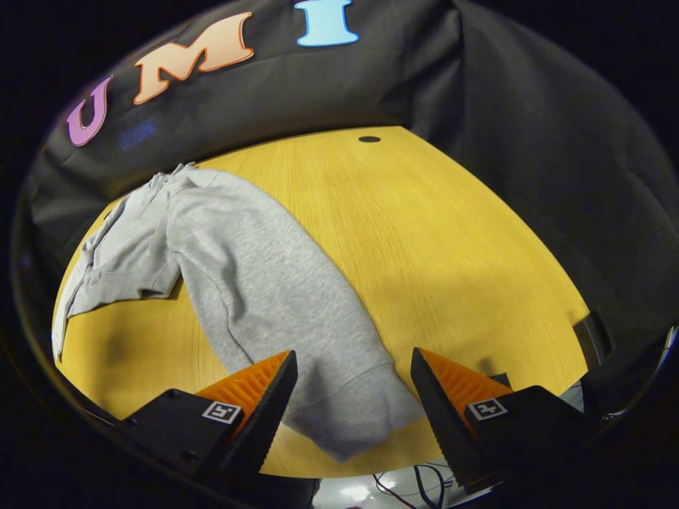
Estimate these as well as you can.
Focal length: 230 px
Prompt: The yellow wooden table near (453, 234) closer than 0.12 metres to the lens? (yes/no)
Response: no

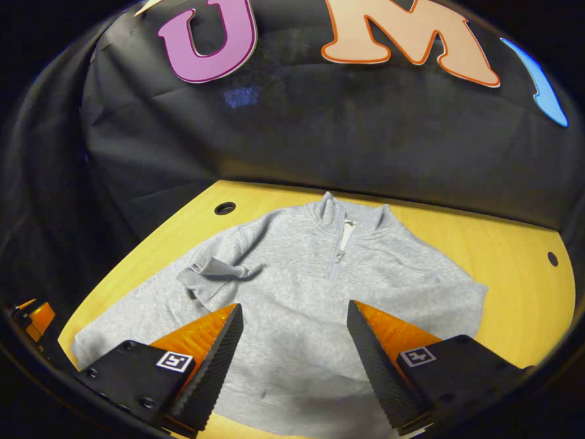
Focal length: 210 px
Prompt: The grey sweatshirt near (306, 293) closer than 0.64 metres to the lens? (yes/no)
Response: yes

